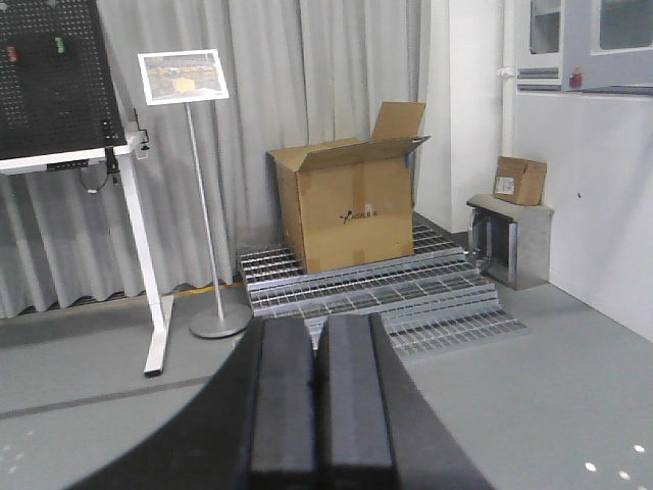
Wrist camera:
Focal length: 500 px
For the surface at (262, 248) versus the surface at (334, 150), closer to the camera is the surface at (334, 150).
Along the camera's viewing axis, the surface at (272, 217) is 2.7 m out.
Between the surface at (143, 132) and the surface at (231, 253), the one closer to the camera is the surface at (143, 132).
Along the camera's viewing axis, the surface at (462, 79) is 2.5 m out.
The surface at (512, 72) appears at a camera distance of 2.3 m.
